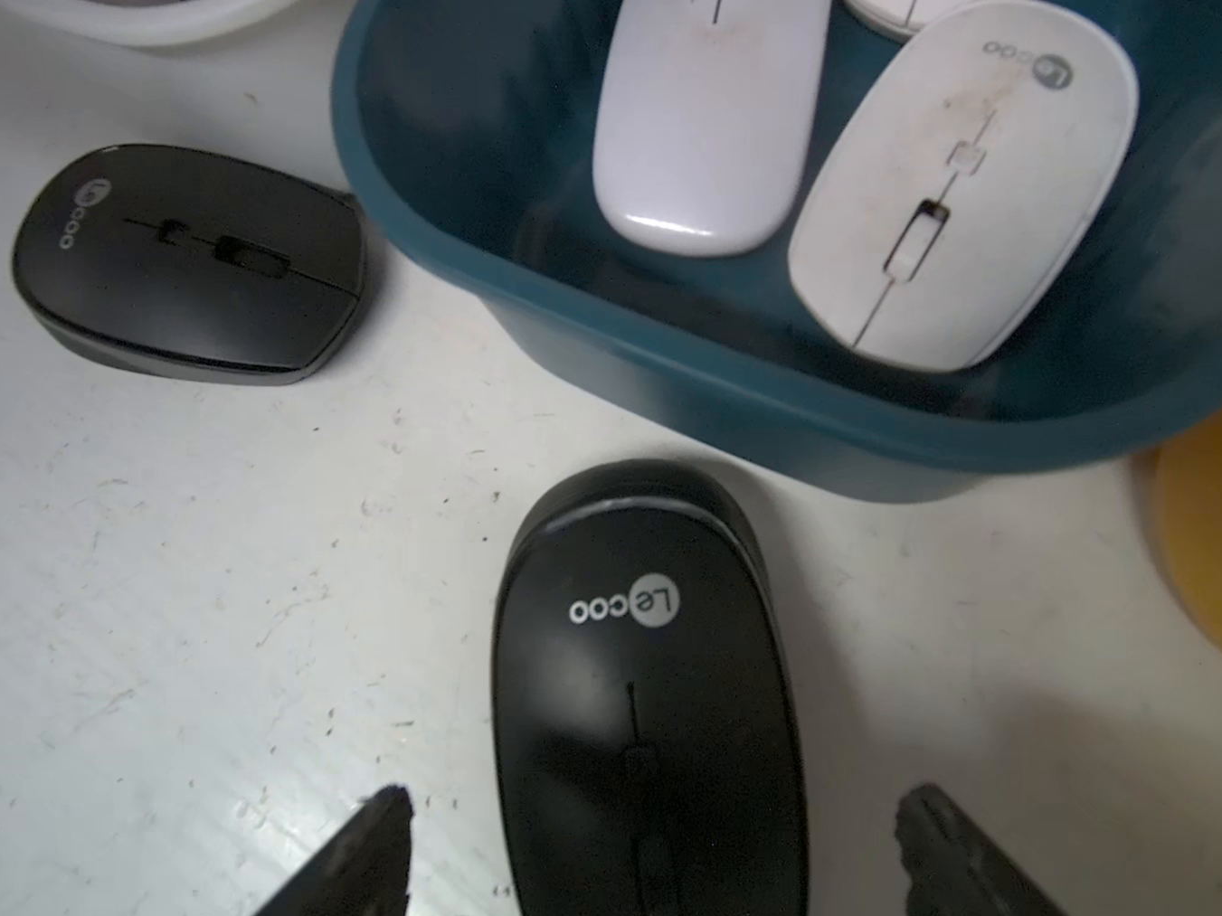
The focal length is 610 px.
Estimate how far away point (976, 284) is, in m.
0.134
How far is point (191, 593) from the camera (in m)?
0.157
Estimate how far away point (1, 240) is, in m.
0.201
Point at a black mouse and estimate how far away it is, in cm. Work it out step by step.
Pixel: (648, 758)
Opposite edges: (497, 758), (794, 721)
Size in the image = sqrt((794 - 497)^2 + (758 - 721)^2) = 299 px
Physical size: about 5.6 cm
Depth = focal length * physical size / size in the image = 610 * 5.6 / 299 = 11.4 cm
